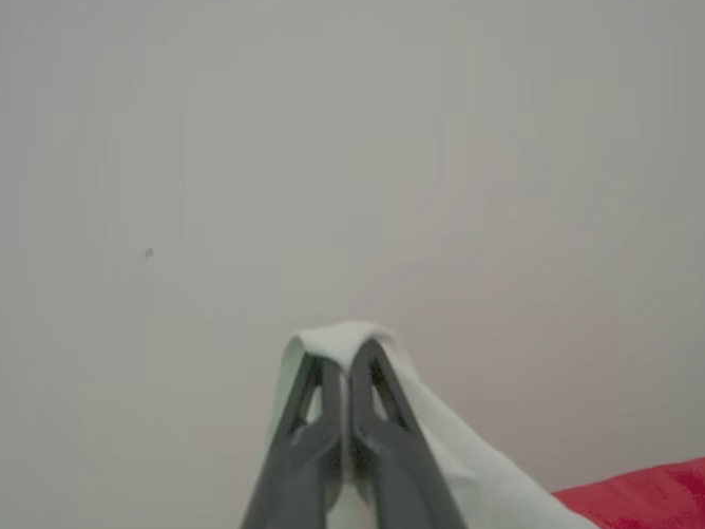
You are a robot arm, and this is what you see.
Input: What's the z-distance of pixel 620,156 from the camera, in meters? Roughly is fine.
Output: 0.32 meters
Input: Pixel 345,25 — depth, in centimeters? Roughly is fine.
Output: 28 centimeters
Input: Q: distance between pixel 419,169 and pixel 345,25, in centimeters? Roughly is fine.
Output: 9 centimeters
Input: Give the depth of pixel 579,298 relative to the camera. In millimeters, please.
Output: 351 millimeters
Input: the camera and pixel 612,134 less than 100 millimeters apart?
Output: nope
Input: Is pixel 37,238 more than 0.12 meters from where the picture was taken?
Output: yep
